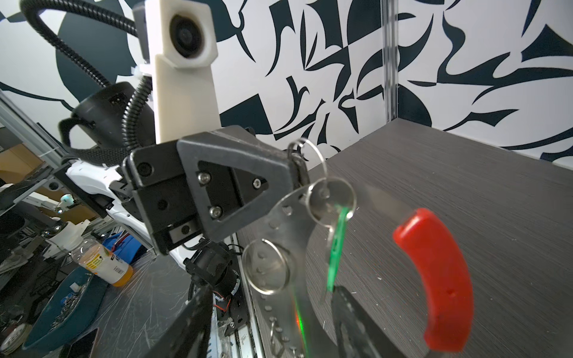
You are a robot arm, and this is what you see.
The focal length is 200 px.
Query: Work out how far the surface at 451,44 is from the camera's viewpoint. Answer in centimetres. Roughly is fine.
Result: Estimated at 54 centimetres.
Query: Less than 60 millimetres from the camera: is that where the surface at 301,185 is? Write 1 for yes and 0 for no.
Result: 0
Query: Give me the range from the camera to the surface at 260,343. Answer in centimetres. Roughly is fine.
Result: The camera is 39 centimetres from the surface at 260,343.
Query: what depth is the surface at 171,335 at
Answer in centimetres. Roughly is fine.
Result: 6 centimetres, roughly.
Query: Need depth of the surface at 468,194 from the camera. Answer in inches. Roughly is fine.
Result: Estimated at 18 inches.
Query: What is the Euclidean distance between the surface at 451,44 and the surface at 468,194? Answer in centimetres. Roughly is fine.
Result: Roughly 38 centimetres.
